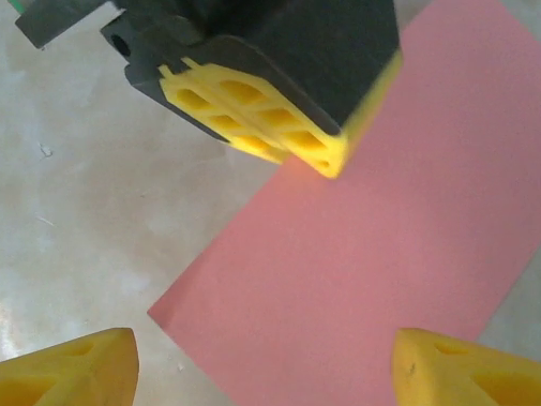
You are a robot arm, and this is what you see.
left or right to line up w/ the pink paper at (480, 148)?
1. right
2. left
1

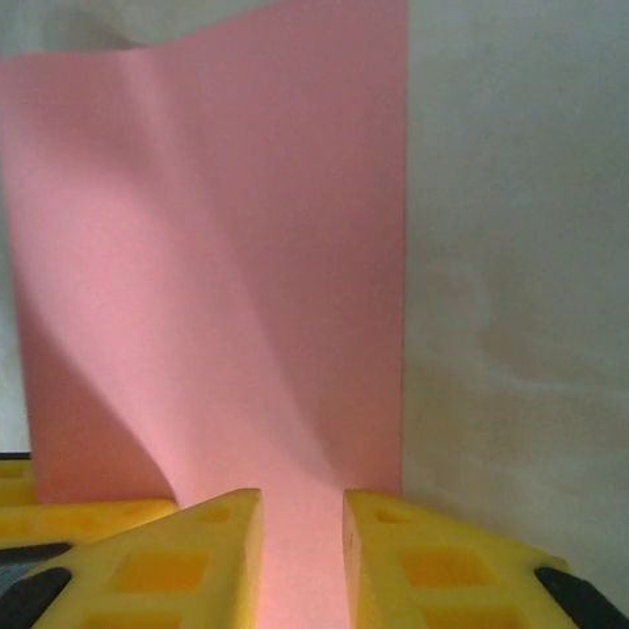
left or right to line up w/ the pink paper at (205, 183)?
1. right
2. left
2

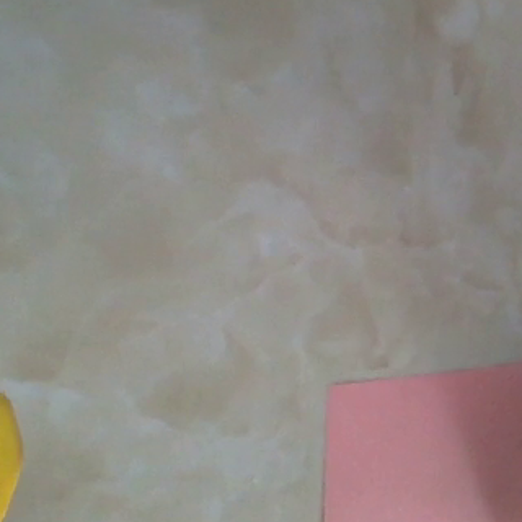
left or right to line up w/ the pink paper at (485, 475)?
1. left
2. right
2

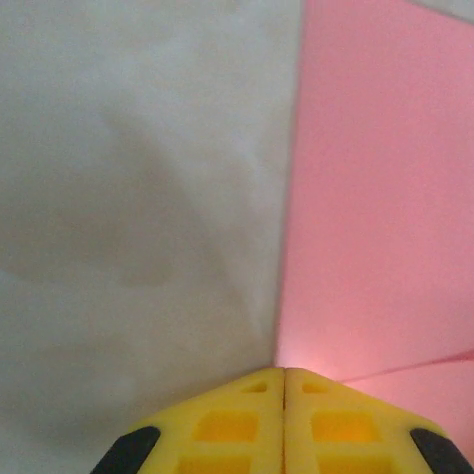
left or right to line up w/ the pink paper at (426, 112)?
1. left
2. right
2

